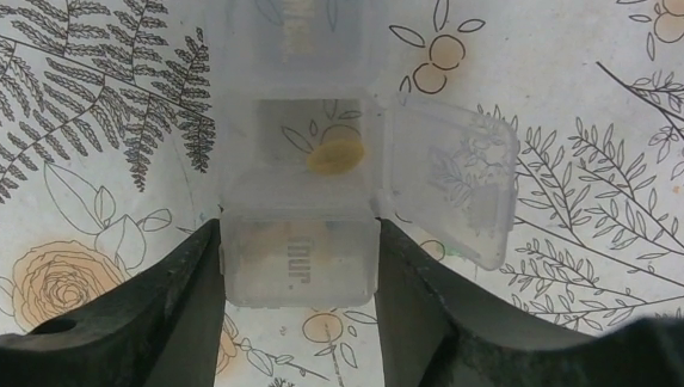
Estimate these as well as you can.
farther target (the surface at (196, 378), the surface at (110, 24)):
the surface at (110, 24)
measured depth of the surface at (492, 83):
5.6 in
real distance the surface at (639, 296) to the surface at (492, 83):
3.3 in
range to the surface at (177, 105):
5.5 in
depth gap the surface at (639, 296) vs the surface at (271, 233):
1.4 in
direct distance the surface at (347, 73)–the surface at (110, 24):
2.5 in
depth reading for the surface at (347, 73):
5.4 in
